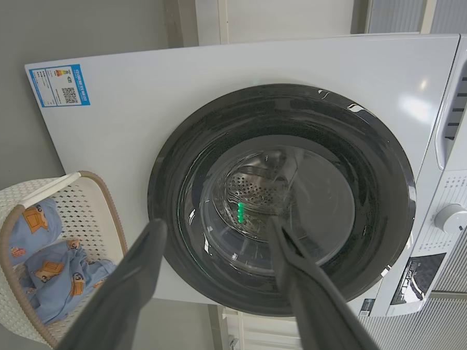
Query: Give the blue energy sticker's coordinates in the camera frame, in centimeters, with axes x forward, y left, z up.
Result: (42.2, 27.9, 16.5)
